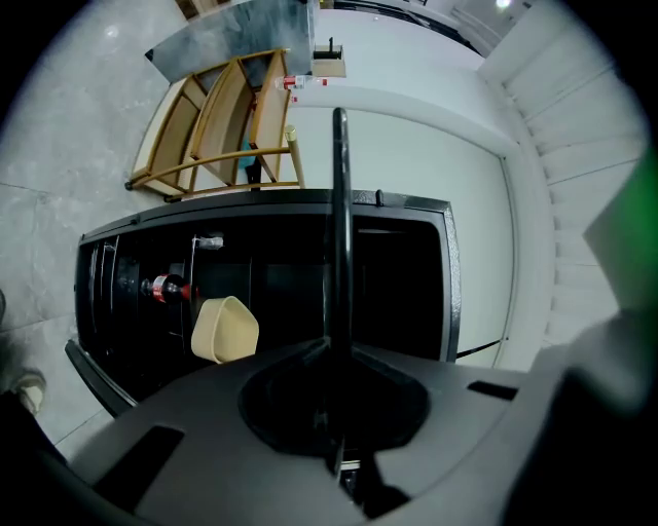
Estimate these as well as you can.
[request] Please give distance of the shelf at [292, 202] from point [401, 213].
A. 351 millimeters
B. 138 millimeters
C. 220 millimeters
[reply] B. 138 millimeters
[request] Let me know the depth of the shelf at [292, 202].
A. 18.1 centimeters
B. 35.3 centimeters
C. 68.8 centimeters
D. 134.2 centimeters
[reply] A. 18.1 centimeters
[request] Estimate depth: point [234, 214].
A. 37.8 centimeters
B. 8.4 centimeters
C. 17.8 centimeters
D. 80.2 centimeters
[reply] C. 17.8 centimeters
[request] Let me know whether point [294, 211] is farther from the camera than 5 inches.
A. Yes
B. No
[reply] A. Yes
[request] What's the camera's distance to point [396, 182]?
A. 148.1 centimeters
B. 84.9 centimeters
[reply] B. 84.9 centimeters
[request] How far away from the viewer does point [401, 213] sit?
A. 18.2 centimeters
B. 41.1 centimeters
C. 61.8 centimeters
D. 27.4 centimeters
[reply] A. 18.2 centimeters
